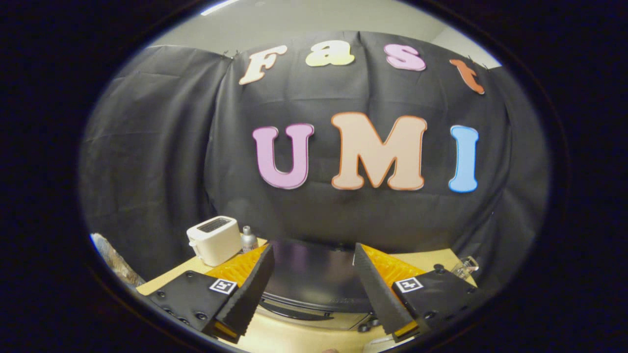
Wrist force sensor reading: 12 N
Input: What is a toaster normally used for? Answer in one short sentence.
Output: It is used for browning slices of bread with heat.
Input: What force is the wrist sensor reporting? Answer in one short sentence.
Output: The wrist force sensor is reporting 12 N.
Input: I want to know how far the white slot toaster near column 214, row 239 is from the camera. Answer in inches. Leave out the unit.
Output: 16.4
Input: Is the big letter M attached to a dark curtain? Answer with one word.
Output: Yes
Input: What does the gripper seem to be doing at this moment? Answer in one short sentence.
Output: It is held open over the table with nothing between its fingers.
